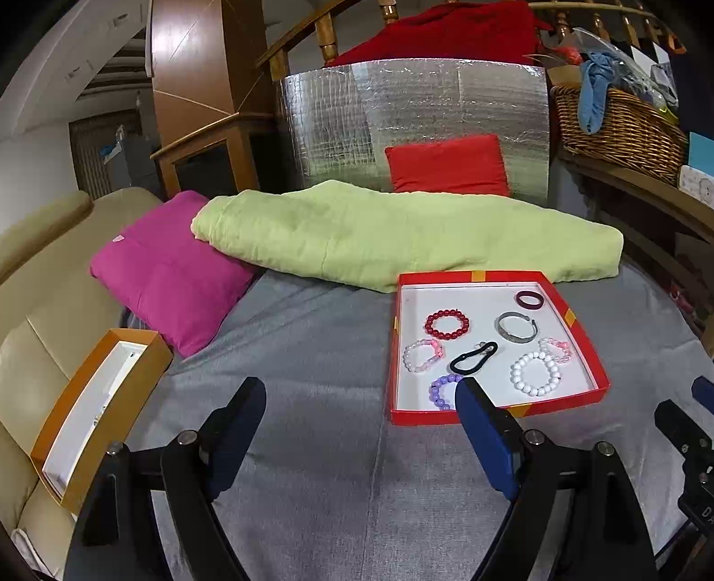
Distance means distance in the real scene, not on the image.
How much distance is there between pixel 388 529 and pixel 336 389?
17.9 cm

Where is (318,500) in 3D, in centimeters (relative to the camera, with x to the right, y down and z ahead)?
(-3.6, 19.4, 20.4)

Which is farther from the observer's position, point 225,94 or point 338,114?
point 338,114

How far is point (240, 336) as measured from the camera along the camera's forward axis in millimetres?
424

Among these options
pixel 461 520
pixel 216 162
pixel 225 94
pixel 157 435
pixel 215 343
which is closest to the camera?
pixel 461 520

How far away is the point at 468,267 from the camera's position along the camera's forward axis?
0.46 meters

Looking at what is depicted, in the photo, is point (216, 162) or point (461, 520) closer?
point (461, 520)

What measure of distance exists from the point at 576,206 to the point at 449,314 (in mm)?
976

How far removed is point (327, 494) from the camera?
209mm

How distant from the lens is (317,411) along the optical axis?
11.71 inches

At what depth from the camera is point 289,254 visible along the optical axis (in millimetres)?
466

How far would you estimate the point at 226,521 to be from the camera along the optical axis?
18.2 cm

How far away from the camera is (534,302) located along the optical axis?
1.266ft

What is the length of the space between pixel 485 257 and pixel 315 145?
78.1 centimetres

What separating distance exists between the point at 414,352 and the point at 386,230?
9.00 inches

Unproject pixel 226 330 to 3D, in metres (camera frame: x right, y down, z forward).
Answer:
(-0.230, 0.068, 0.451)

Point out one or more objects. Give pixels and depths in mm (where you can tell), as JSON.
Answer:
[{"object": "beige sofa", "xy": [37, 285]}, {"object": "dark ring", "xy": [529, 299]}, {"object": "magenta cushion", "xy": [168, 267], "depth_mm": 449}, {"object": "orange box", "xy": [132, 381], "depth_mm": 316}, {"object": "silver bangle", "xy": [516, 327]}, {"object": "red tray", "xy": [568, 320], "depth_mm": 320}]

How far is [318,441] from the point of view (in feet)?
0.86
